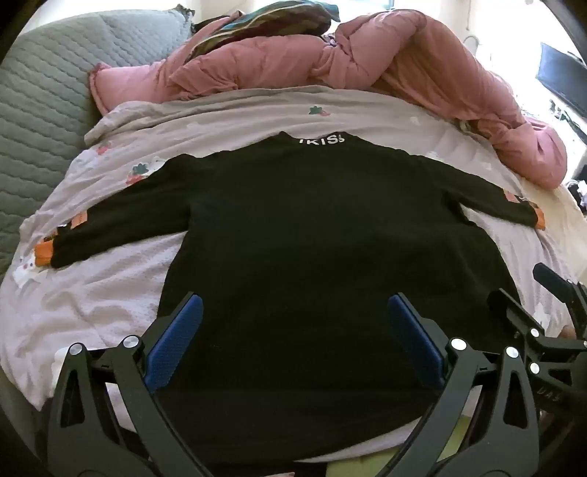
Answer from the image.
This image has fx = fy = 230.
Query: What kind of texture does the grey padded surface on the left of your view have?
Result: It has a quilted texture with stitched lines.
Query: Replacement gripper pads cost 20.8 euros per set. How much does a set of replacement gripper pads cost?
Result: 20.8 euros
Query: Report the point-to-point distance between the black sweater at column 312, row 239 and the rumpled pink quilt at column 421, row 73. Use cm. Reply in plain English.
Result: The distance from the black sweater at column 312, row 239 to the rumpled pink quilt at column 421, row 73 is 68.4 centimetres.
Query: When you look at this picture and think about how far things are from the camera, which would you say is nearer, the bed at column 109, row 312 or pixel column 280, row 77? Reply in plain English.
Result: In the comparison between the bed at column 109, row 312 and pixel column 280, row 77, the closer to the camera is the bed at column 109, row 312.
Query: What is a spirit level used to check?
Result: A spirit level is used to check whether a surface is perfectly horizontal or vertical.
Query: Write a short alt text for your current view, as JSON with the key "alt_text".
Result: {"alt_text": "A black long-sleeved top spread out on a bed, with a bunched-up pink cover behind it and black gripper parts in the foreground."}
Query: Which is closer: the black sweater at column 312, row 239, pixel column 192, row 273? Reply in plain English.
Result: The black sweater at column 312, row 239 and pixel column 192, row 273 differ in depth, and the closer of them is pixel column 192, row 273.
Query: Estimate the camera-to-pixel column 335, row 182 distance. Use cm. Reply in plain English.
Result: Pixel column 335, row 182 has a depth from the camera of 31.7 centimetres.
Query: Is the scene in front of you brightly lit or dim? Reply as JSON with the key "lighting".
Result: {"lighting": "bright"}
